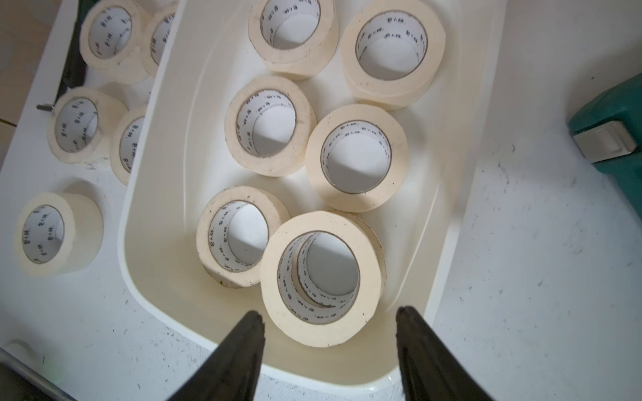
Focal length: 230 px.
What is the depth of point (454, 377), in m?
0.060
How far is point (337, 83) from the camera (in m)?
0.307
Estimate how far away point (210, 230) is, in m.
0.284
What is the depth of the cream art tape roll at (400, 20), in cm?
26.0
